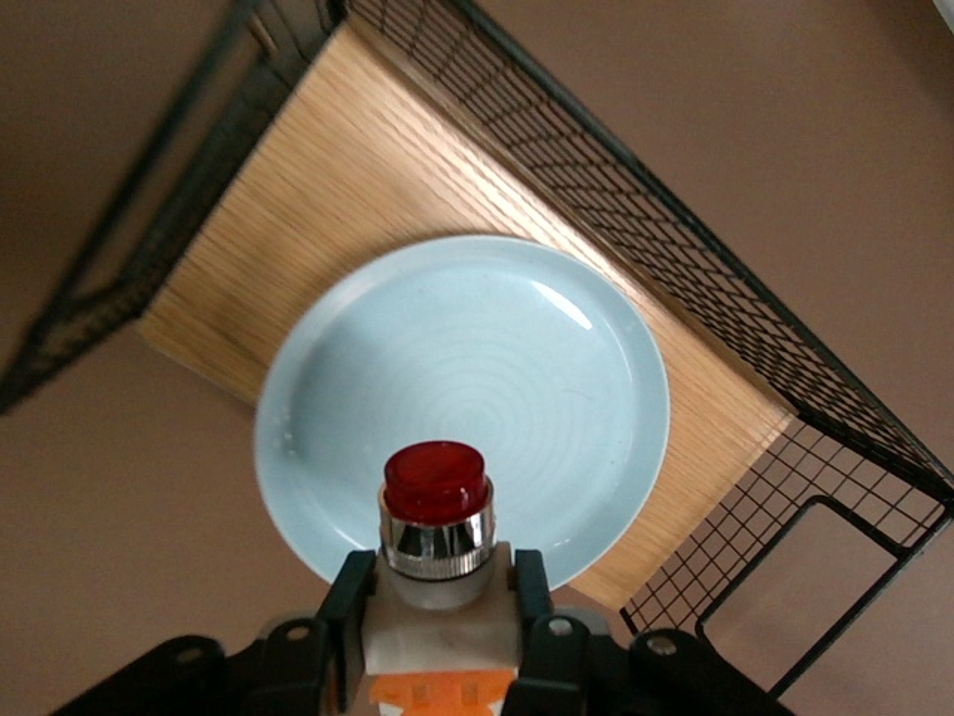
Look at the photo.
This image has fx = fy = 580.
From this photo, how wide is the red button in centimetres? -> approx. 2.3 cm
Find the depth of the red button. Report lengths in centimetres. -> approx. 12.7 cm
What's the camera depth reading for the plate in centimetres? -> approx. 25.7 cm
